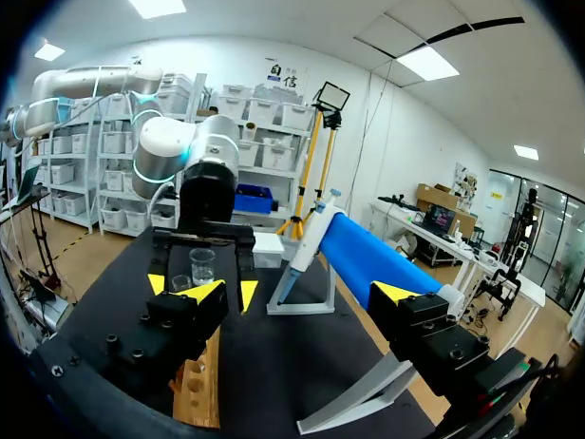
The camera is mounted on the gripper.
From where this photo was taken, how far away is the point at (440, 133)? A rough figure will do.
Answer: 9 feet.
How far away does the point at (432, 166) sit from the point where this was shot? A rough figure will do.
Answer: 9 feet.
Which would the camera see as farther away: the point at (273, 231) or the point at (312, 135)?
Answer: The point at (273, 231).
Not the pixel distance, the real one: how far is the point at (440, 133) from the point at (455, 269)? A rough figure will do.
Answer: 8 feet.
